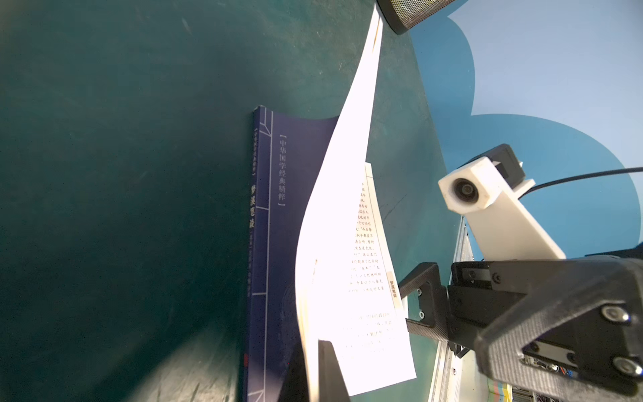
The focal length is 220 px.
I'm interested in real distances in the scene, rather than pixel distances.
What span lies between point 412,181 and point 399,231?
4.24 inches

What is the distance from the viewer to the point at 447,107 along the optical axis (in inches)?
21.81

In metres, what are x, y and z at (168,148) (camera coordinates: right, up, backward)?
(-0.074, 0.028, -0.111)

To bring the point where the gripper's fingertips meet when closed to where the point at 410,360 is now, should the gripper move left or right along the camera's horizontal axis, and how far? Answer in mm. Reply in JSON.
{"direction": "right", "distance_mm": 79}

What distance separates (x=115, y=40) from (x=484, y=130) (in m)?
0.668

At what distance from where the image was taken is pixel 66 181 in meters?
0.084

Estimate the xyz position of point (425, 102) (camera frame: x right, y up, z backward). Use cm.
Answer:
(24.7, 23.1, -51.7)

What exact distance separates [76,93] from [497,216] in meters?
0.246

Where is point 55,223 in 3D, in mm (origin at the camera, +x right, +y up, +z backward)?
(-95, -5, -81)

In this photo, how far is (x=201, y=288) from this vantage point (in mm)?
113

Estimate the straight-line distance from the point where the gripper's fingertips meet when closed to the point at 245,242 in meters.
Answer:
0.066

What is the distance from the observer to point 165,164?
109mm

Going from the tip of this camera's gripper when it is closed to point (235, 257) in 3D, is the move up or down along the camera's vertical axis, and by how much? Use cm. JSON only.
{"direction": "up", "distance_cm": 2.4}

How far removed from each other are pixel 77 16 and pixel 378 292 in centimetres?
24.3

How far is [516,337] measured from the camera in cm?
10.3

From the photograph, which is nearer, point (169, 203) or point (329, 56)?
point (169, 203)

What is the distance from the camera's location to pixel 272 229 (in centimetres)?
14.5

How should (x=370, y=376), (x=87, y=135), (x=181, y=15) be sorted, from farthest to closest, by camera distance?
(x=370, y=376) → (x=181, y=15) → (x=87, y=135)

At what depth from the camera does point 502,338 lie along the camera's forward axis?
0.337 feet

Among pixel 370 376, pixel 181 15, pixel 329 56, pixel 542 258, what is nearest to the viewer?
pixel 181 15

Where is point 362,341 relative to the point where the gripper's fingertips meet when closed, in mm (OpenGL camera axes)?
(36, -51, -90)

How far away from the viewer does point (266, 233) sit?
14.2 centimetres

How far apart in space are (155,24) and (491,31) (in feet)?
2.076

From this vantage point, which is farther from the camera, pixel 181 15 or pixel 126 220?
pixel 181 15

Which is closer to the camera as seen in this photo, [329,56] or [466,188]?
[466,188]

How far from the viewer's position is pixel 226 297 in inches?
4.80

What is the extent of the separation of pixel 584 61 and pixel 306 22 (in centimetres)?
57.7
